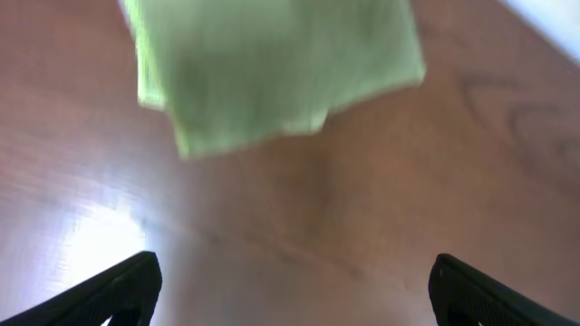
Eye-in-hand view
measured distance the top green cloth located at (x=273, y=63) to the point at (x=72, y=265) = 243 millimetres.
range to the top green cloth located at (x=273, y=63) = 163 millimetres.
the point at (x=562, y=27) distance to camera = 363 millimetres.
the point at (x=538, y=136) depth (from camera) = 389 millimetres.
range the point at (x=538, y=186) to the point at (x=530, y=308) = 457 millimetres.
